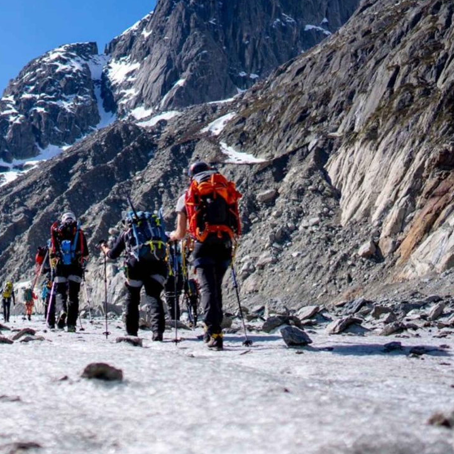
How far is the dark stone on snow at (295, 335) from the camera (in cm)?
763.7
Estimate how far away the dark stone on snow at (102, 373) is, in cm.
438.3
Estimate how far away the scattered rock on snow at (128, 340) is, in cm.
811.7
